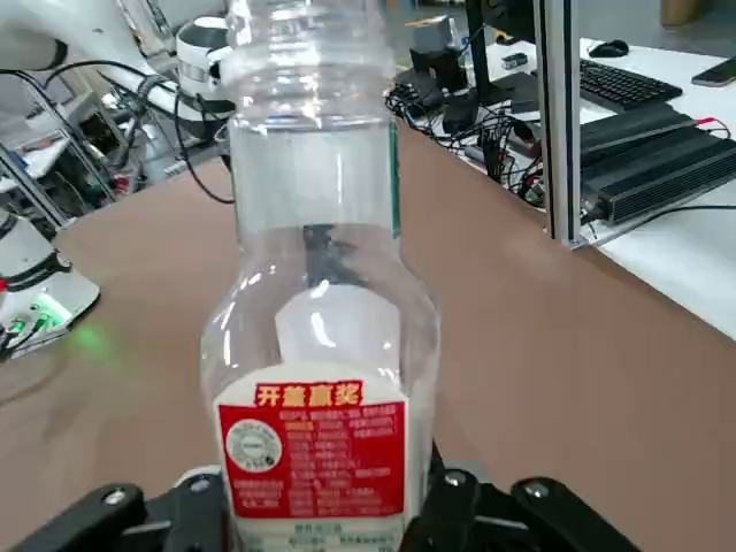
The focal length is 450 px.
width check, the red-printed label at (311, 453) vs 7.1 centimeters: is it wider
Return a boolean. false
